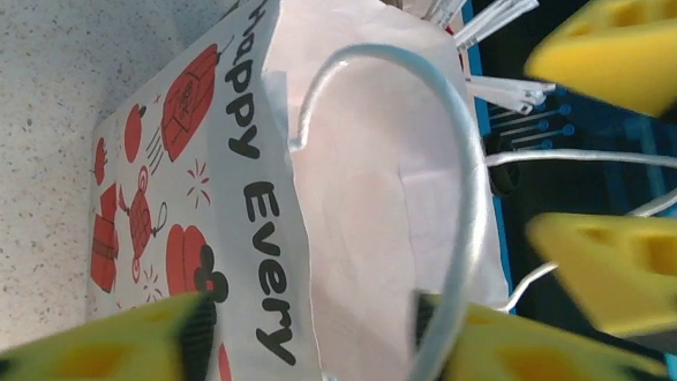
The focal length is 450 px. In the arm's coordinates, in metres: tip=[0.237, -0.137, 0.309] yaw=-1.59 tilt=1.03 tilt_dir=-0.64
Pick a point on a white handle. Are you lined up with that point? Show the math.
White handle: pixel (444, 327)
Where the gripper would land if it went straight down: (8, 295)
Gap right in the picture ≈ 0.002 m
Gap up in the picture ≈ 0.000 m
Picture right, in the arm's axes = (cos(yaw), sin(yaw)) = (cos(-1.59), sin(-1.59)) = (-0.019, -1.000)
Picture up, in the arm's axes = (-sin(yaw), cos(yaw)) = (1.000, -0.019)
Move = gap right × picture right + gap up × picture up = 0.002 × (-0.019, -1.000) + 0.000 × (1.000, -0.019) = (0.000, -0.002) m
New position = tip + move = (0.237, -0.137) + (0.000, -0.002) = (0.237, -0.139) m
Distance to move = √(0.000² + (-0.002)²) = 0.002 m
Lined up (within 0.02 m)? 0.002 < 0.02, so yes
